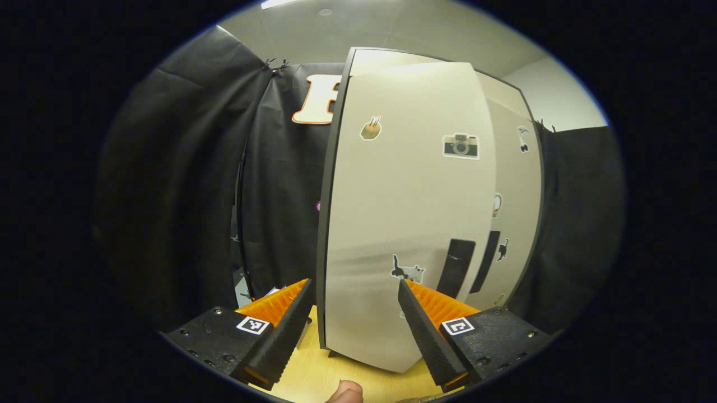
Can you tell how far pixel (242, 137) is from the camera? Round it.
56cm
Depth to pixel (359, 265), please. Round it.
28cm
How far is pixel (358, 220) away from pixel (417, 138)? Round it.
17cm
